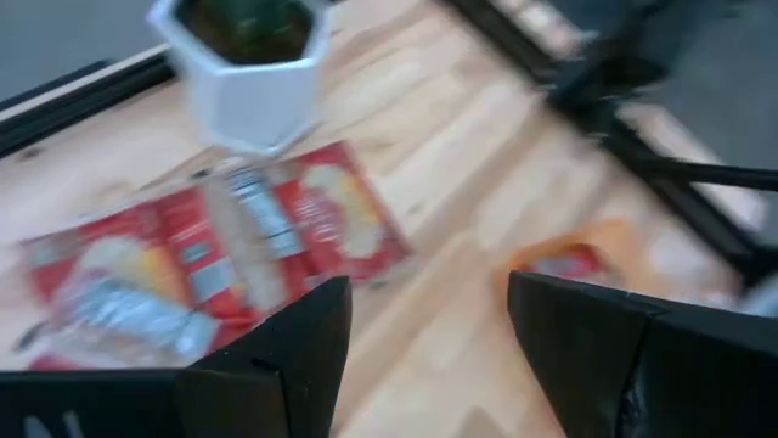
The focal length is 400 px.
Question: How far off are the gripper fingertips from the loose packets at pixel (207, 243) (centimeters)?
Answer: About 33.4 cm.

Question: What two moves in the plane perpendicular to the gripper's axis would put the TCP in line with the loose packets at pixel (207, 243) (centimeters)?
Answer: 19.2 cm to the left, 9.5 cm down.

